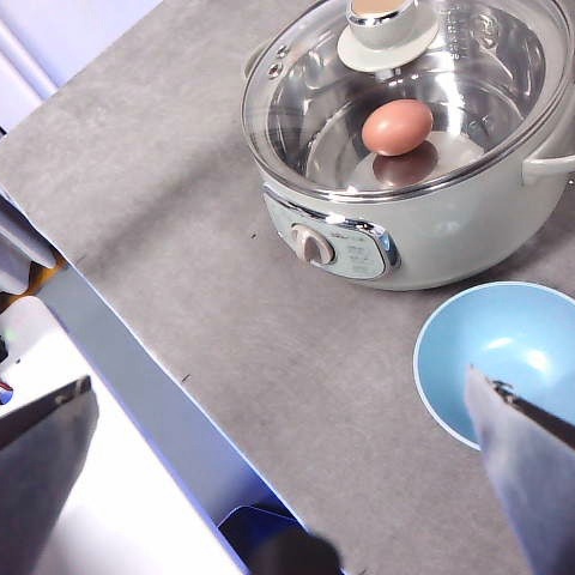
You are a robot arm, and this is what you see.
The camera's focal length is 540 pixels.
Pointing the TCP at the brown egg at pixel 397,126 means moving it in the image up.
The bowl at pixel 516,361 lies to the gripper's right.
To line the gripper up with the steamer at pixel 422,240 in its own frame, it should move 9 cm to the right and 3 cm down.
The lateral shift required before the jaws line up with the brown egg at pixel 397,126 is 9 cm to the right.
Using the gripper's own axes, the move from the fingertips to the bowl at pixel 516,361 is 16 cm to the right, 12 cm down and 22 cm forward.
